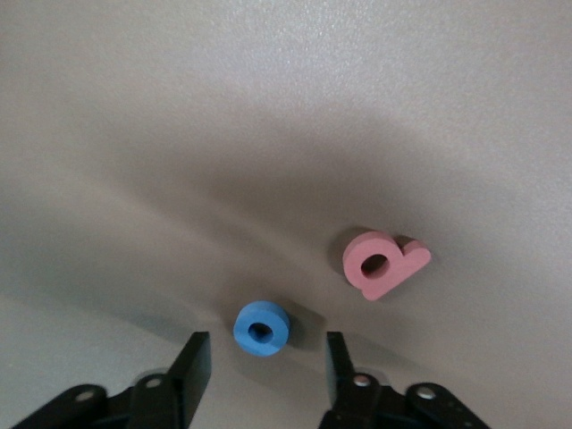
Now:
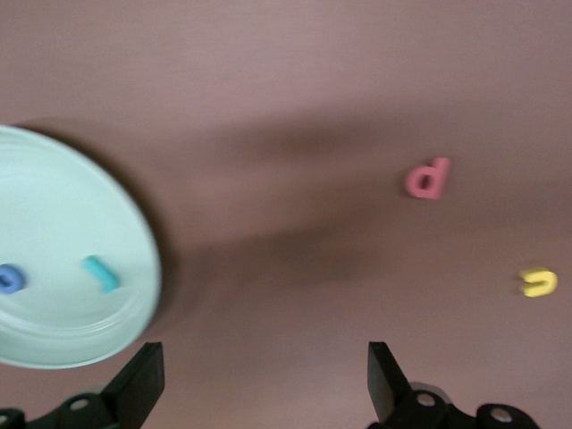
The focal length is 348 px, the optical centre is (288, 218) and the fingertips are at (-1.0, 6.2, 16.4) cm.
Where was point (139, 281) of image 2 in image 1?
out of view
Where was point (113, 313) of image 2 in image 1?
out of view
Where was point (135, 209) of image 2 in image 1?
out of view
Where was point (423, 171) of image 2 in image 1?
[385, 251]
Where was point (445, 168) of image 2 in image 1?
[415, 266]
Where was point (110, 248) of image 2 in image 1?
out of view
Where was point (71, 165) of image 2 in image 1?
out of view
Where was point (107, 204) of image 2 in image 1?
out of view
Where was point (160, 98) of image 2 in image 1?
out of view
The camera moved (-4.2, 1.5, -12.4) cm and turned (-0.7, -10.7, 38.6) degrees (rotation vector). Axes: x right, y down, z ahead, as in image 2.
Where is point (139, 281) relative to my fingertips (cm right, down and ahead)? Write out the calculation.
Match in image 1: out of view, so can't triangulate
Depth: about 27.1 cm
Right of the camera = (x - centre x) * depth / focal length = (139 - 288) * 27.1 / 348 = -11.6 cm
Down from the camera = (y - centre y) * depth / focal length = (281 - 218) * 27.1 / 348 = 4.9 cm
Offset = (right, down, depth) - fingertips = (-11.6, 4.9, 27.1) - (-1.0, 6.2, 16.4) = (-10.6, -1.3, 10.7) cm
Would closing now pinch that exact spot? no
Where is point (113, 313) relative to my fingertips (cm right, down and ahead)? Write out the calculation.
Match in image 1: out of view, so can't triangulate
Depth: about 28.6 cm
Right of the camera: about -14.6 cm
Down from the camera: about 7.9 cm
Offset = (right, down, depth) - fingertips = (-14.6, 7.9, 28.6) - (-1.0, 6.2, 16.4) = (-13.6, 1.7, 12.2) cm
Would closing now pinch that exact spot? no
